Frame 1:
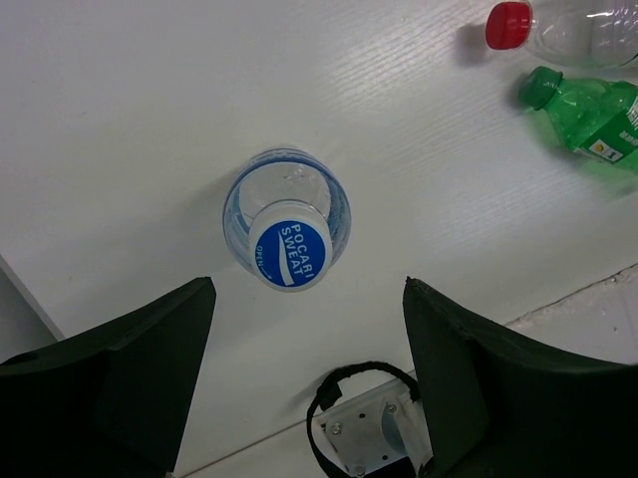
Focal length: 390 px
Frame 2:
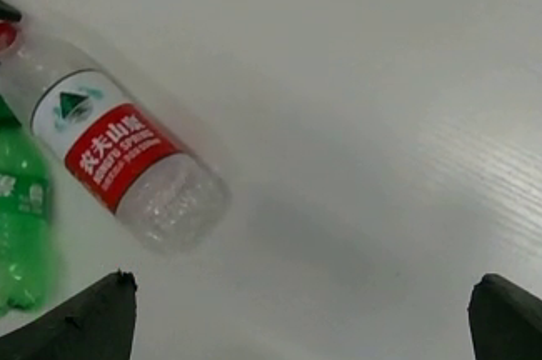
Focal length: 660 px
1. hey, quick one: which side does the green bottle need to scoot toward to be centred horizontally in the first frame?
left
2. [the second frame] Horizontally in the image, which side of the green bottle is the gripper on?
right
